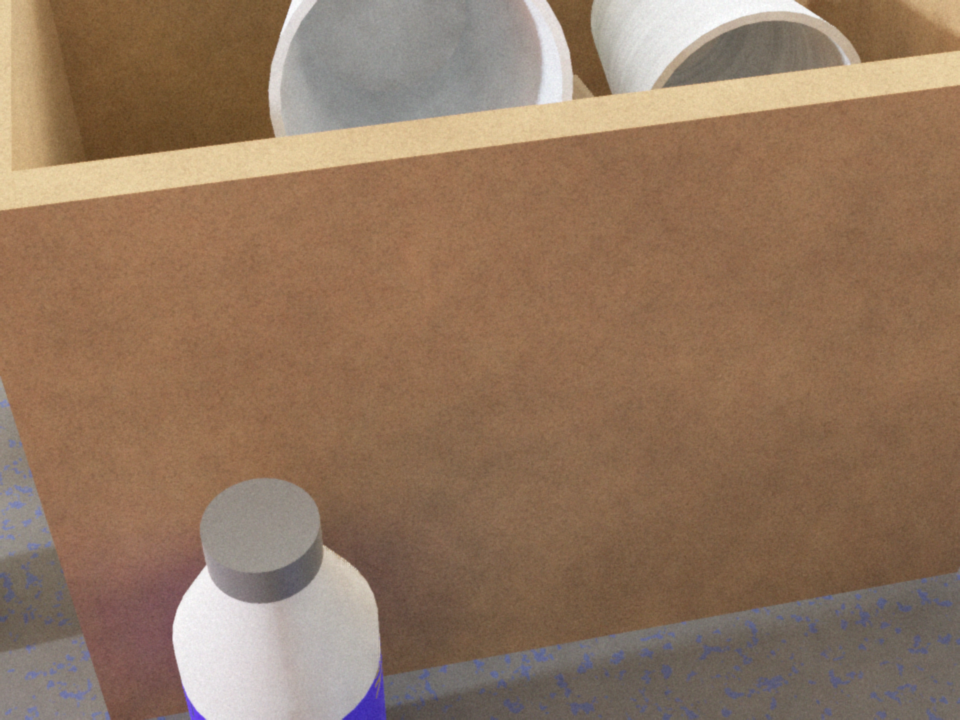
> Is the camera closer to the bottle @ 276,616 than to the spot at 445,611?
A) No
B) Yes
B
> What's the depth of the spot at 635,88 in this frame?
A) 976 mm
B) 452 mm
B
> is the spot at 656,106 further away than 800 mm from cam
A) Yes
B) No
B
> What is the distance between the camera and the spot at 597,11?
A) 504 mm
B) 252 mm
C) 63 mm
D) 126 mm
A
